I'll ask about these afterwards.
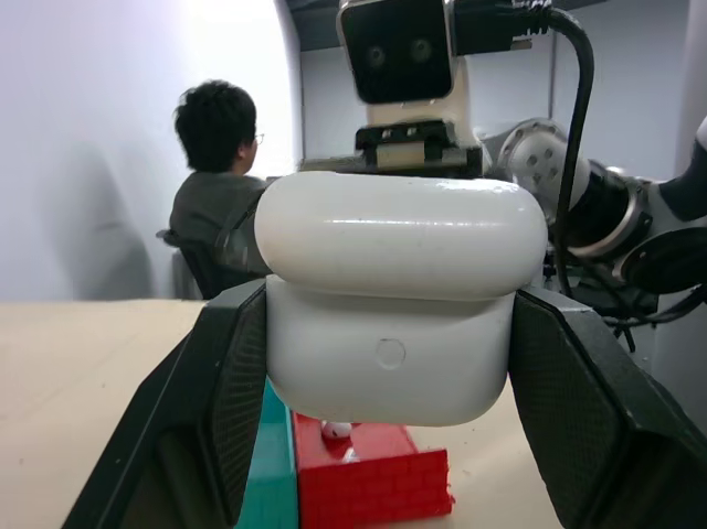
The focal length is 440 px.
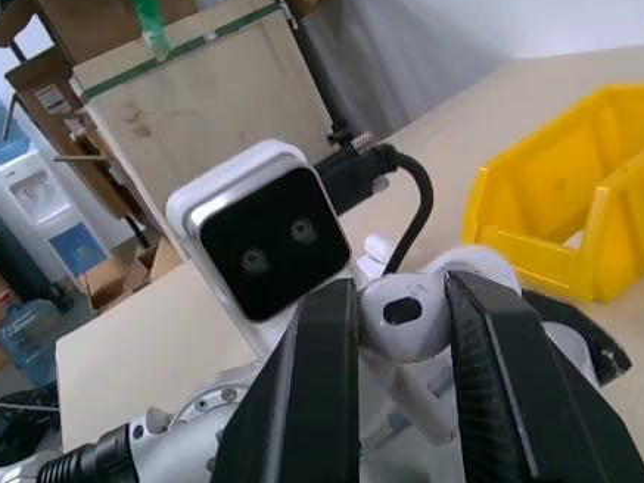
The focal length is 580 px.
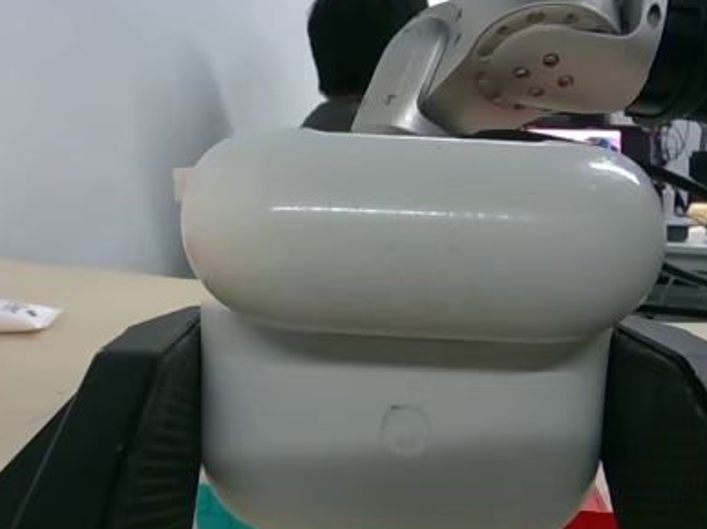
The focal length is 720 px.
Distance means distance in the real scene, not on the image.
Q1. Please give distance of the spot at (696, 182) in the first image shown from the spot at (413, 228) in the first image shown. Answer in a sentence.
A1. I get 29.0 cm.

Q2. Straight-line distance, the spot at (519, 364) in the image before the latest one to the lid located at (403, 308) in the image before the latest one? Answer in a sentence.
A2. It's about 3.2 cm.

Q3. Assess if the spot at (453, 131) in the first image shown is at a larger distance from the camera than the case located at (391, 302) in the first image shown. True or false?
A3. true

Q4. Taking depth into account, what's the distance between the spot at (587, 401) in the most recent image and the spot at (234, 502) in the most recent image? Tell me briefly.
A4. Straight line: 4.5 cm.

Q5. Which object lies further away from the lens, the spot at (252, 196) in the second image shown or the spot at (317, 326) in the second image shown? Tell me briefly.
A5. Probably the spot at (252, 196) in the second image shown.

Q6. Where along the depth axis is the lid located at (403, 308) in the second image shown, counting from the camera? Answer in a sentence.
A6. The camera is 9.8 cm from the lid located at (403, 308) in the second image shown.

